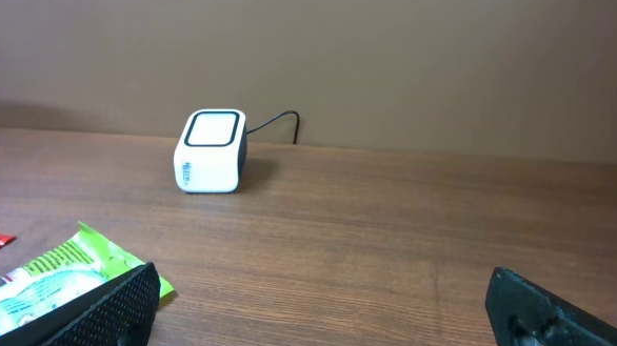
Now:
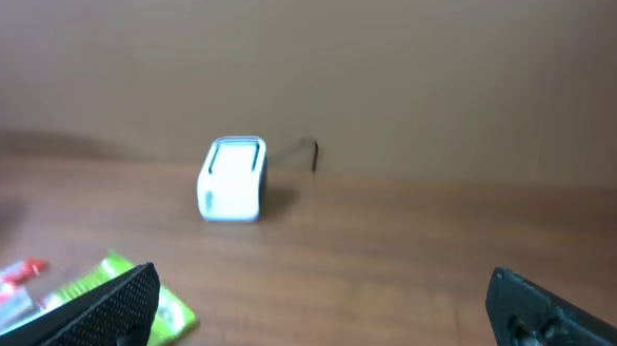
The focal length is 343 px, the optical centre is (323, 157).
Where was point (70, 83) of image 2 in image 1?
[33, 49]
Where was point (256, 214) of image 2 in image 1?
[235, 185]
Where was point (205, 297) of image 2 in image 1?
[182, 267]
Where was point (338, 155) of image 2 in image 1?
[321, 126]
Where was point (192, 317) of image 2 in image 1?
[169, 288]
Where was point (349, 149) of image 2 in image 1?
[331, 121]
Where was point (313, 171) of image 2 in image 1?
[294, 142]
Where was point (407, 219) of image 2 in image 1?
[390, 189]
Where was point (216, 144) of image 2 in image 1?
[193, 117]
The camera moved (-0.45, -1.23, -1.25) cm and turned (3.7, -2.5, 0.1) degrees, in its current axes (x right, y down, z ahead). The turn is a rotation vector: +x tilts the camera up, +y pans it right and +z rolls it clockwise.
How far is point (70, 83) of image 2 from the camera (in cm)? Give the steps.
Same point in image 1: (33, 49)
Lens distortion: small
With the camera's turn undone = (33, 49) rotated by (-3.7, 2.5, -0.1) degrees = (62, 77)
Parallax in x = 62 − 70 = -8 px, too small to triangulate
Estimated depth ≈ 68.7 cm
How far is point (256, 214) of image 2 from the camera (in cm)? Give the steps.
Same point in image 1: (235, 185)
Lens distortion: small
With the camera's turn undone = (235, 185) rotated by (-3.7, 2.5, -0.1) degrees = (250, 207)
Parallax in y = 207 − 214 = -7 px, too small to triangulate
Estimated depth ≈ 49.5 cm
